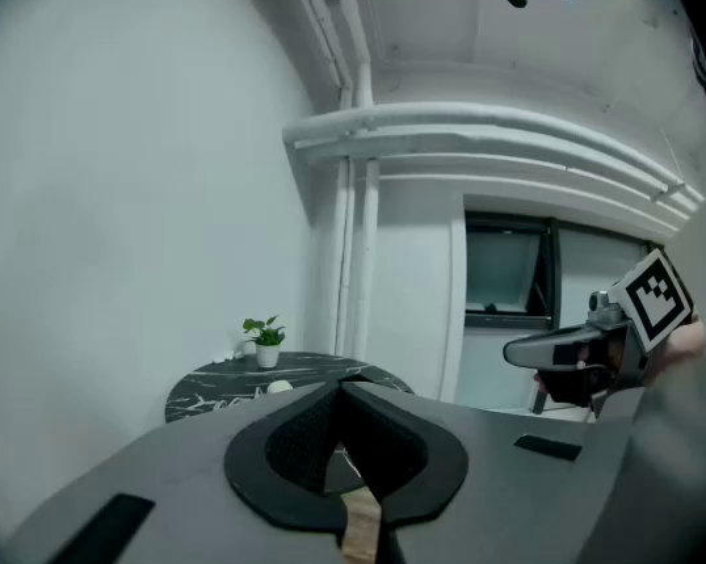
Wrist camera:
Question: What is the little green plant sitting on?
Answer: The plant, in its white pot, is on a dark table with white marbled streaks.

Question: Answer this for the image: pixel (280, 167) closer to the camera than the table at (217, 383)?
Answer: No.

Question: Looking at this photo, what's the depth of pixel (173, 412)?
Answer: The range from the camera to pixel (173, 412) is 31.9 centimeters.

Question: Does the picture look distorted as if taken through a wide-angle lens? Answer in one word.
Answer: Yes

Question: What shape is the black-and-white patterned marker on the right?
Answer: The marker is square.

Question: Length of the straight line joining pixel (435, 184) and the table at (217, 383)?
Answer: The estimated distance from the table at (217, 383) to pixel (435, 184) is 164.9 centimeters.

